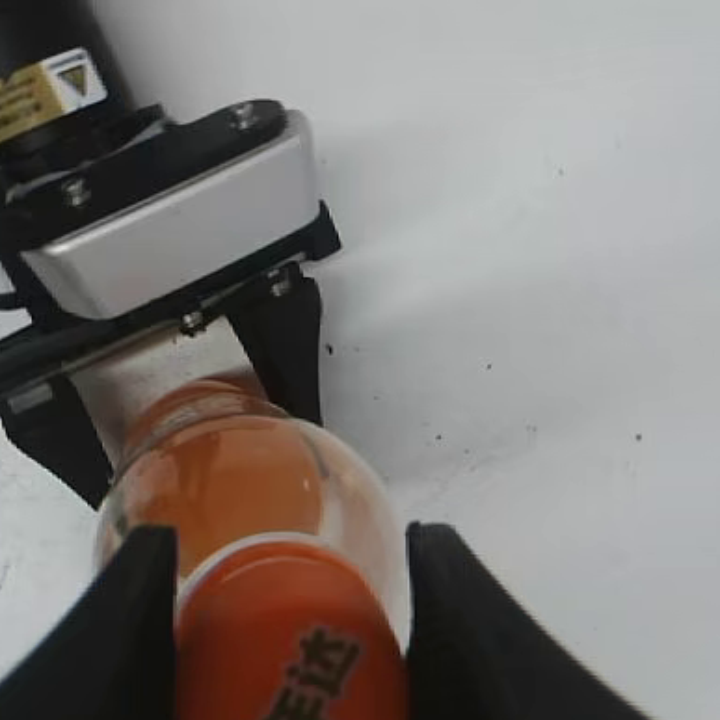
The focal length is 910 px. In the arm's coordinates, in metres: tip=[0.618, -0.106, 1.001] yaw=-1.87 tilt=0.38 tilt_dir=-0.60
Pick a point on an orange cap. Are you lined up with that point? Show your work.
Orange cap: pixel (291, 698)
Spot straight below the gripper: (295, 603)
Gap right in the picture ≈ -0.002 m
Gap up in the picture ≈ -0.008 m
Picture right, in the arm's axes = (cos(yaw), sin(yaw)) = (cos(-1.87), sin(-1.87)) = (-0.295, -0.956)
Picture up, in the arm's axes = (-sin(yaw), cos(yaw)) = (0.956, -0.295)
Move = gap right × picture right + gap up × picture up = -0.002 × (-0.295, -0.956) + (-0.008) × (0.956, -0.295) = (-0.007, 0.004) m
New position = tip + move = (0.618, -0.106) + (-0.007, 0.004) = (0.611, -0.102) m
Length of the move = √((-0.007)² + 0.004²) = 0.008 m
Lined up (within 0.02 m)? 0.008 < 0.02, so yes
